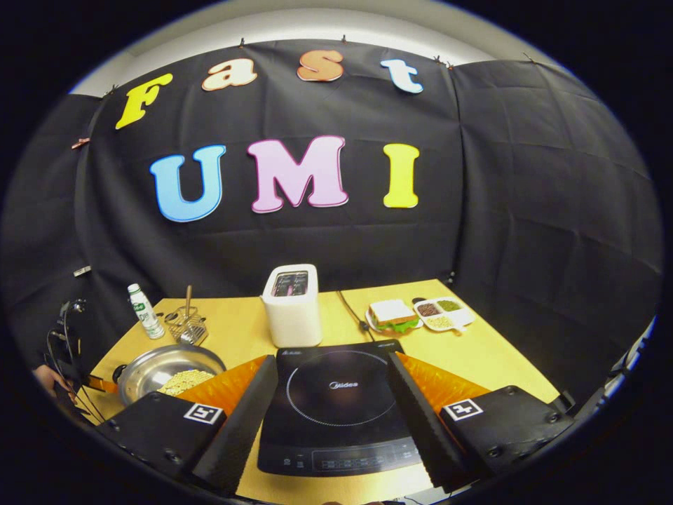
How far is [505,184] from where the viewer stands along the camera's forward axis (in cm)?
72.1

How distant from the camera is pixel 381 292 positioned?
0.79m

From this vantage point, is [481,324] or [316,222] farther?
[316,222]

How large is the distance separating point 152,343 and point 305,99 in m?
1.13

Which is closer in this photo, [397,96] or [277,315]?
[277,315]

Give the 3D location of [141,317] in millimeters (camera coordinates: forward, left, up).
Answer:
(466, 596, -221)

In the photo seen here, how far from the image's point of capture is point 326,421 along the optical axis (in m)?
0.26

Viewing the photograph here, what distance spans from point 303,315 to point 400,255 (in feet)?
2.02

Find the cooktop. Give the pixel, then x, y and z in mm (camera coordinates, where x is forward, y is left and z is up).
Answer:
[336,407], at (294, -2, -294)

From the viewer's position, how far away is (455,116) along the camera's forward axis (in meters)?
0.82

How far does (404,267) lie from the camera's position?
0.99m

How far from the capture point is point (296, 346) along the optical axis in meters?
0.51

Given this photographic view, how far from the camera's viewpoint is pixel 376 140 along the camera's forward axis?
2.576 feet

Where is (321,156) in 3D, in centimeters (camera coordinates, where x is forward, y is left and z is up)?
(76.3, 5.3, 40.5)

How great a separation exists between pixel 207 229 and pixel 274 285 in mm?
429

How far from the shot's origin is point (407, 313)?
0.55 meters

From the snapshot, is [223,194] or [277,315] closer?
[277,315]

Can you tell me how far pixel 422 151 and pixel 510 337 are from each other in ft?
3.40
